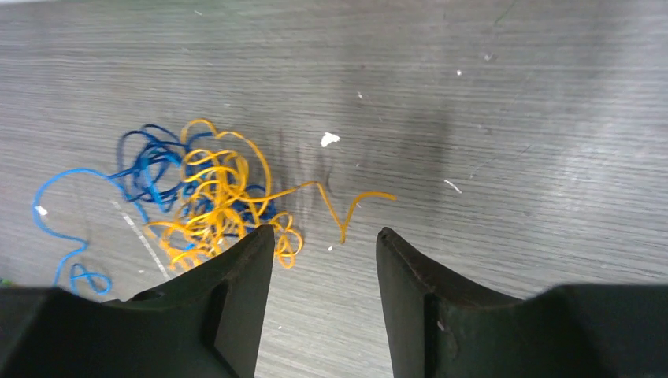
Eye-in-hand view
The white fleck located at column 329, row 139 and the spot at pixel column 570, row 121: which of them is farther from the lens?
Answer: The white fleck located at column 329, row 139
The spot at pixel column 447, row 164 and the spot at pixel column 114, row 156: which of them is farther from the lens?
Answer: The spot at pixel column 114, row 156
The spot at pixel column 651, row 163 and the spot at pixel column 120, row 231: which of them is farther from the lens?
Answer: The spot at pixel column 120, row 231
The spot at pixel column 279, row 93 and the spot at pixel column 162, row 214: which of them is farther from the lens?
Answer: The spot at pixel column 162, row 214
